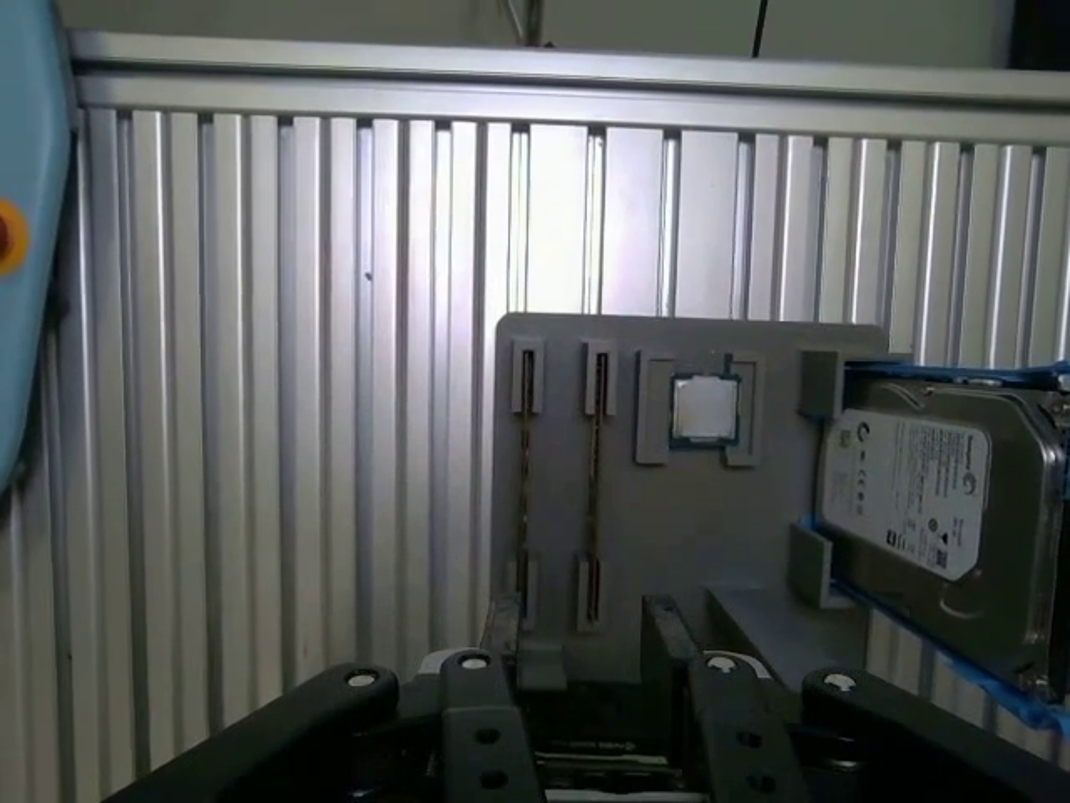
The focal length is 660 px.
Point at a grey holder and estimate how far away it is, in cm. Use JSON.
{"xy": [669, 554], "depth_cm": 35.1}
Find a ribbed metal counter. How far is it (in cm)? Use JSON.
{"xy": [251, 419], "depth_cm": 34.4}
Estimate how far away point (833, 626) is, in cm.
36.2
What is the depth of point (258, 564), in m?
0.351
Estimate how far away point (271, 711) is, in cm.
9.4
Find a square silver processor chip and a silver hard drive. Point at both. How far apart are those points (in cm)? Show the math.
Square silver processor chip: pixel (703, 409), depth ≈ 33.4 cm
Silver hard drive: pixel (930, 504), depth ≈ 25.8 cm
Offset across the image ≈ 8.0 cm
Depth offset = 33.4 − 25.8 = 7.6 cm
Total distance = √(offset across the image² + depth offset²) = √(8.0² + 7.6²) = 11.0 cm
